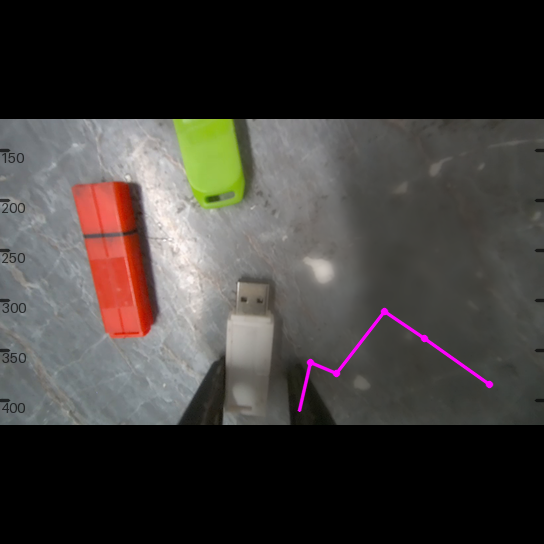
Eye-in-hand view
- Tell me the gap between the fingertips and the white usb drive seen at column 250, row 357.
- 1.4 cm.
